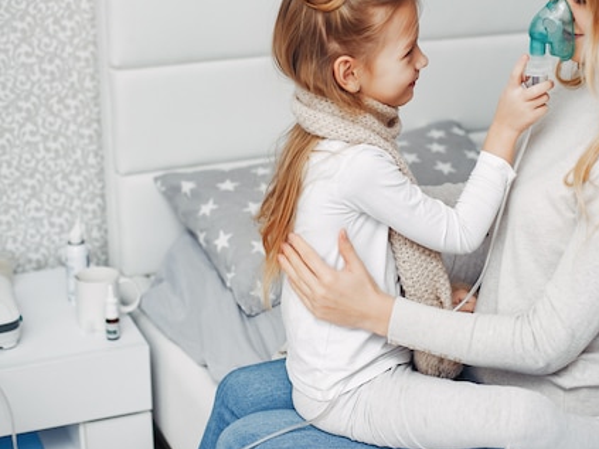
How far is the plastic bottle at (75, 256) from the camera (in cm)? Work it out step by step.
Opposite edges: (79, 219), (72, 302)
Physical size ≈ 18.2 cm
Size in the image = √((79 - 72)² + (302 - 219)²) = 83 px
Focal length ≈ 1120 px
Depth = focal length · physical size / size in the image = 1120 · 18.2 / 83 = 245.6 cm
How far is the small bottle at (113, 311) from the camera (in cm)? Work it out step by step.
Opposite edges: (111, 283), (112, 340)
Physical size ≈ 11.8 cm
Size in the image = √((112 - 111)² + (340 - 283)²) = 57 px
Depth = focal length · physical size / size in the image = 1120 · 11.8 / 57 = 231.9 cm
